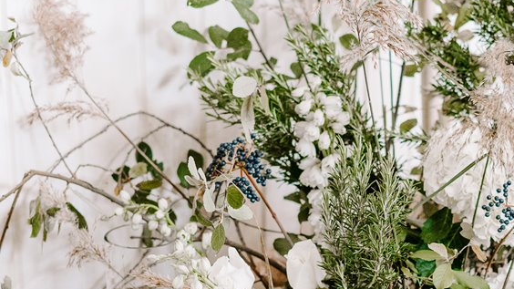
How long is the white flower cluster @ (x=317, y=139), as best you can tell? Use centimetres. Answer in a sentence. The physical length of the white flower cluster @ (x=317, y=139) comes to roughly 19.3 cm.
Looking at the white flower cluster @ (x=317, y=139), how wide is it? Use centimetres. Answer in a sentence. A gripper closing on the white flower cluster @ (x=317, y=139) needs an opening of about 6.2 cm.
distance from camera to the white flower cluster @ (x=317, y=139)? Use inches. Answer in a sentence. The white flower cluster @ (x=317, y=139) sits 89.2 in from the camera.
